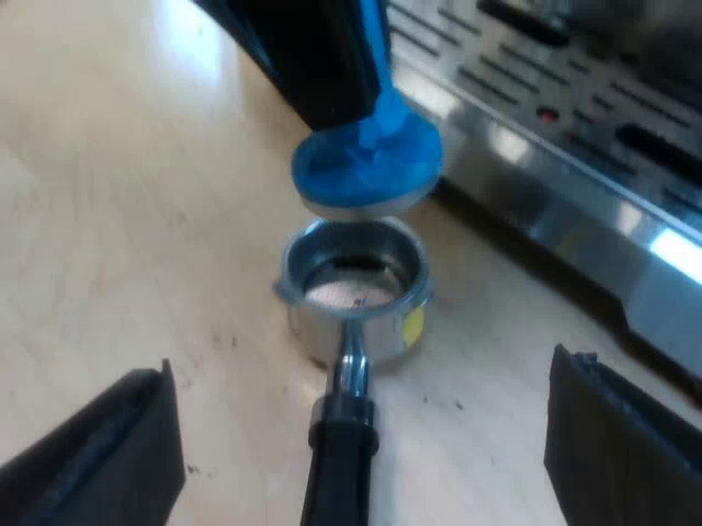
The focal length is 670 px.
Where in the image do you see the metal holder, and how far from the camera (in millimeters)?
[353, 279], 294 millimeters

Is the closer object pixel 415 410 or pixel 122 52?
pixel 415 410

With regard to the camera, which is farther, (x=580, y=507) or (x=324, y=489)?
(x=324, y=489)

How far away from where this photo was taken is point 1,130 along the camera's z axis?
364 mm

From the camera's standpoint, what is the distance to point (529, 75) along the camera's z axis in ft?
1.058

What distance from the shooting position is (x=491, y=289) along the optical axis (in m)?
0.308

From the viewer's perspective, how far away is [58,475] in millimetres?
72

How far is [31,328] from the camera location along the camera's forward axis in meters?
0.284

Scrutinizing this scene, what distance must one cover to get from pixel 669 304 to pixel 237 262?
18.5 cm

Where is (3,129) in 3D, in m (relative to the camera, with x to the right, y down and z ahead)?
(-0.193, -0.078, 0.365)

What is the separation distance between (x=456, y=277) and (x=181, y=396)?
0.436 feet

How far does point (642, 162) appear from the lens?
0.285 metres

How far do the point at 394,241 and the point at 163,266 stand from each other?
0.109m

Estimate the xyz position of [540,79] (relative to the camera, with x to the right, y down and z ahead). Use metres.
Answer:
(0.085, -0.093, 0.321)

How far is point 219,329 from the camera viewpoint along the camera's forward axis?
28.7 cm

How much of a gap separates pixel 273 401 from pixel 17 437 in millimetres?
95

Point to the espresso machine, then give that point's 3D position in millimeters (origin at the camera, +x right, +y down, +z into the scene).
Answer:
(570, 164), at (88, -46, 281)

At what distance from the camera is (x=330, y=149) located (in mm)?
209
